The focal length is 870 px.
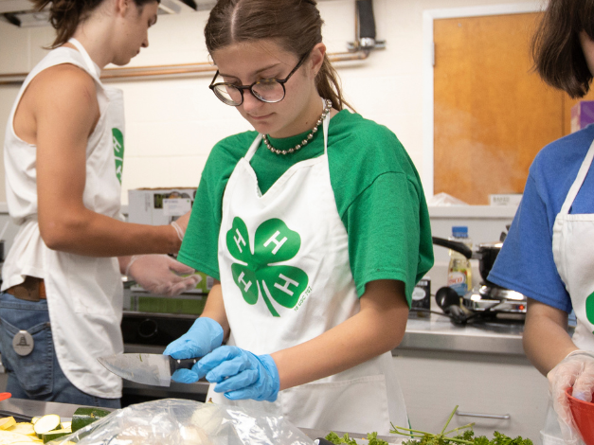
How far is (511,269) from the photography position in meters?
1.38

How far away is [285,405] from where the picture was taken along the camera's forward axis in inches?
52.0

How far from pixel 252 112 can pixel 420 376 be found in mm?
1083

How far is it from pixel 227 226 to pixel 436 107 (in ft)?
10.8

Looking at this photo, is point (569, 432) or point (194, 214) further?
point (194, 214)

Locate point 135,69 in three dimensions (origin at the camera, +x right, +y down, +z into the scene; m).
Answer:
(-0.97, -0.93, 5.19)

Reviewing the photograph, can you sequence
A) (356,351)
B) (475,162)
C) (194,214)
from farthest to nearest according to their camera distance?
(475,162)
(194,214)
(356,351)

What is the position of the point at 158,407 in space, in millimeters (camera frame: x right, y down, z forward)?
(-154, 207, 966)

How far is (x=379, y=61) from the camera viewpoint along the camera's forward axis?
16.2 feet

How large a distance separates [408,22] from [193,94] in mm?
1259

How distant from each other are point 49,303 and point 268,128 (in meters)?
0.64

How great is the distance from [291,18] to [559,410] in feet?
1.95

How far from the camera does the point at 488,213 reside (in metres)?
2.65

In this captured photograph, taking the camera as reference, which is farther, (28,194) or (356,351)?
(28,194)

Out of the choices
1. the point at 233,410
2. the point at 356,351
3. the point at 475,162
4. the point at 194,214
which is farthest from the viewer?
the point at 475,162

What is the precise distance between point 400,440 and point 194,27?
4379 millimetres

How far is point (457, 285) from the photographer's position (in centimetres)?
235

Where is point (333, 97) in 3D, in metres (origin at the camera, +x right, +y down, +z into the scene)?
(0.05, -0.18, 1.33)

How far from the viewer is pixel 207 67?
513 centimetres

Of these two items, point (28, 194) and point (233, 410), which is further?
point (28, 194)

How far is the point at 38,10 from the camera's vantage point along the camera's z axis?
1.78 metres

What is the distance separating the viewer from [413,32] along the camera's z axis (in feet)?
16.0

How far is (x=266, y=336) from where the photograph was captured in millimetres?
1311
